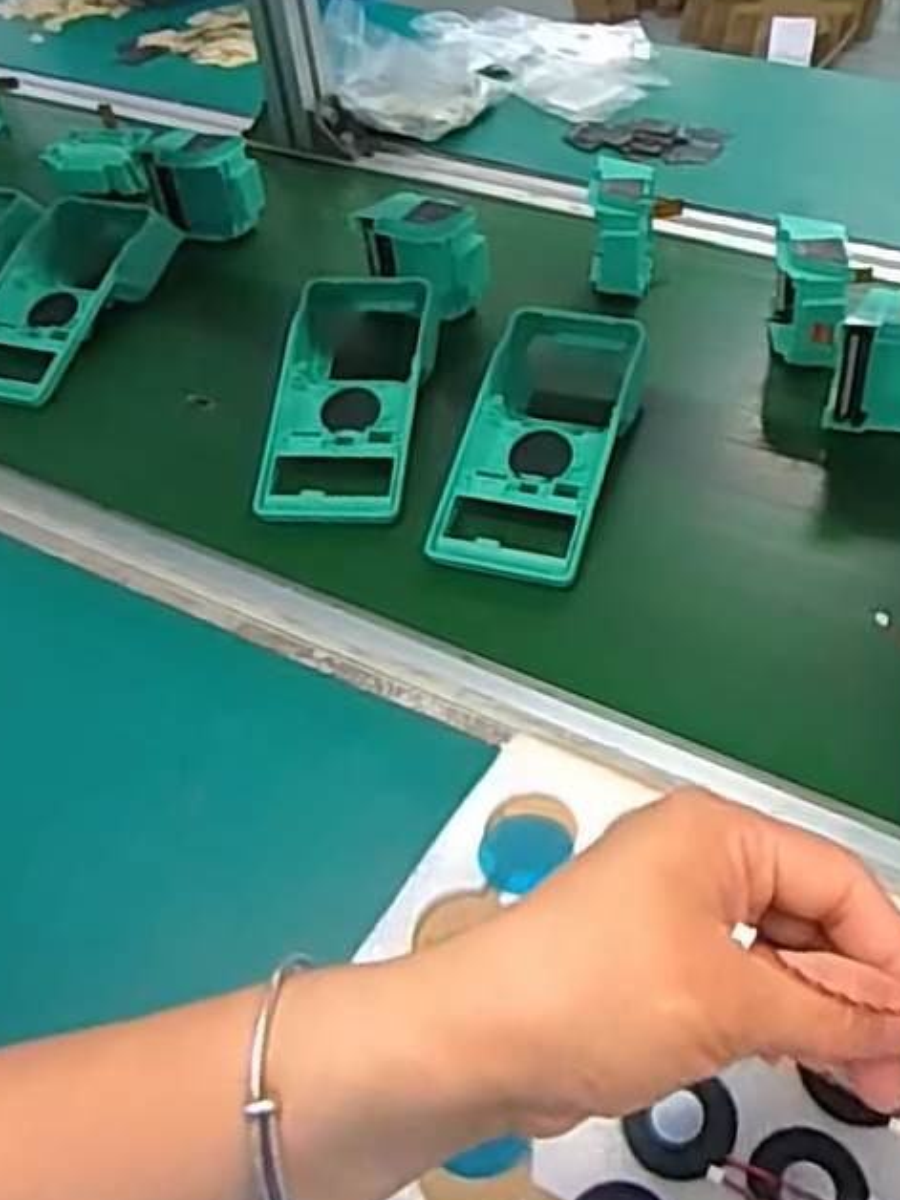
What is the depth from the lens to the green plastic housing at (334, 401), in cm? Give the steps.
Opposite edges: (375, 278), (323, 525)
Physical span parallel to the image plane ≈ 14.8 cm
Span in pixels = √((375 − 323)² + (525 − 278)²) = 252 px
Focal length ≈ 1160 px
Distance from the camera = focal length × physical span / span in pixels = 1160 × 14.8 / 252 = 68.1 cm
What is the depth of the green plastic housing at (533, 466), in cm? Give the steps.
Opposite edges: (591, 313), (493, 576)
Physical span parallel to the image plane ≈ 15.3 cm
Span in pixels = √((591 − 493)² + (576 − 313)²) = 281 px
Distance from the camera = focal length × physical span / span in pixels = 1160 × 15.3 / 281 = 63.2 cm
